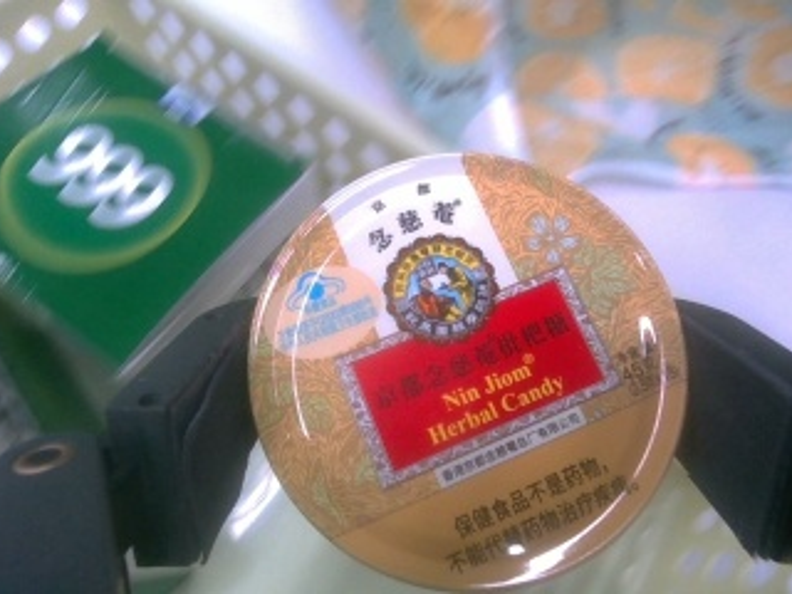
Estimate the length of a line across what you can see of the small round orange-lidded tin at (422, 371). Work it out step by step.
Physical span ≈ 6.1 cm
Edges: (251, 371), (684, 371)
Span in the image = 684 − 251 = 433 px
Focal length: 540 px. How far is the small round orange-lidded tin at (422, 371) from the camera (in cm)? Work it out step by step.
Depth = focal length × physical span ÷ span in the image = 540 × 6.1 ÷ 433 = 7.6 cm
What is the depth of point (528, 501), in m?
0.072
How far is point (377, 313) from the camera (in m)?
0.076
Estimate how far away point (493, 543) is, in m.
0.071
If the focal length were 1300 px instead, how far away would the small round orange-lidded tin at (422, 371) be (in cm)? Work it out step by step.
Depth = focal length × physical span ÷ span in the image = 1300 × 6.1 ÷ 433 = 18.3 cm
